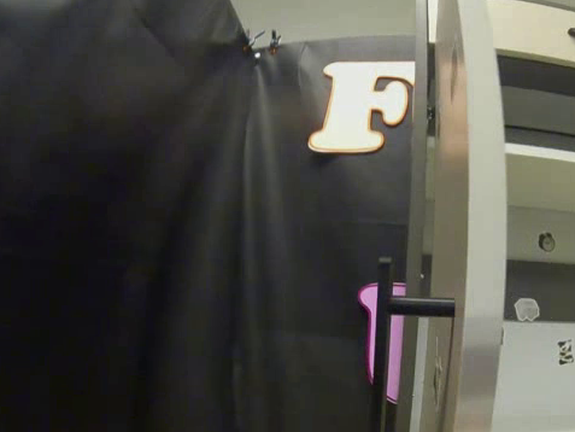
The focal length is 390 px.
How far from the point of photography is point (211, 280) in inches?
29.68

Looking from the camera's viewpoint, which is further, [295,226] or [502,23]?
[295,226]

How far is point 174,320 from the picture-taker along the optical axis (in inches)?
27.53

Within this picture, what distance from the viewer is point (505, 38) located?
0.846ft

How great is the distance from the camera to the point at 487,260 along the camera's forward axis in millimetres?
138

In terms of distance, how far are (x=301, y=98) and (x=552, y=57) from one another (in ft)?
2.048

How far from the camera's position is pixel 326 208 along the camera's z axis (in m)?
0.759

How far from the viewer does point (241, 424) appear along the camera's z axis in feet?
2.359

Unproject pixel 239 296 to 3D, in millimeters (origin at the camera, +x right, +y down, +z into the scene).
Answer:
(-101, 179, 764)

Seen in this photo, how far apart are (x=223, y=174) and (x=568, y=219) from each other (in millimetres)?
666

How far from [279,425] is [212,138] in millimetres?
718

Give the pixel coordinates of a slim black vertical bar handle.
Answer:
[380,386]

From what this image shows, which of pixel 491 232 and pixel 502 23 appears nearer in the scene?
pixel 491 232

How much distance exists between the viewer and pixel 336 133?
790mm

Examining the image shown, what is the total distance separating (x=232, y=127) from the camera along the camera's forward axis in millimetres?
855

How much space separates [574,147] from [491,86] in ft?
1.334

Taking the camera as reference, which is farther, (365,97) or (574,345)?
(365,97)

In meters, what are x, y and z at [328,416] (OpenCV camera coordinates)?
(0.068, 0.457, 0.680)
